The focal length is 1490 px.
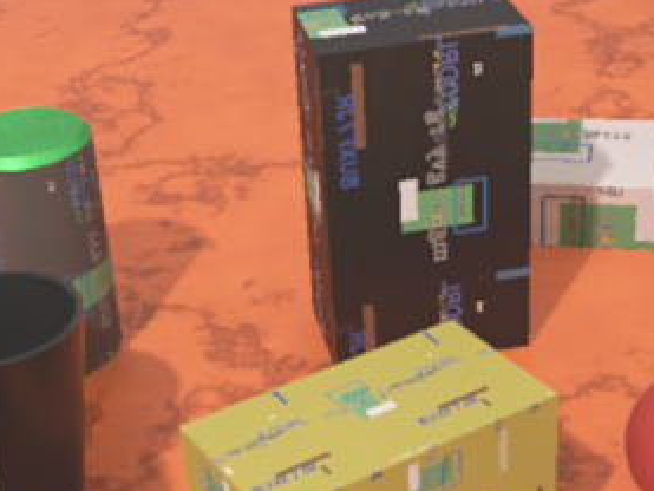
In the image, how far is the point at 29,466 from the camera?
60.7cm

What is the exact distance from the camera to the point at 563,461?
644mm

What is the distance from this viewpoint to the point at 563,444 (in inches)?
25.78

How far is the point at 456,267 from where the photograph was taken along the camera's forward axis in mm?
696

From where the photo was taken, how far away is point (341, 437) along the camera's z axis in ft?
1.733

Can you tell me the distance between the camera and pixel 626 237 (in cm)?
79.9

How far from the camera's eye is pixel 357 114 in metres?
0.650

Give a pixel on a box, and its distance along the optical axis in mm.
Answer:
(416, 164), 667 mm

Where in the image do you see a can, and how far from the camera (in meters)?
(41, 211), 0.672 meters

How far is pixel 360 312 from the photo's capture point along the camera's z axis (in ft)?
2.288
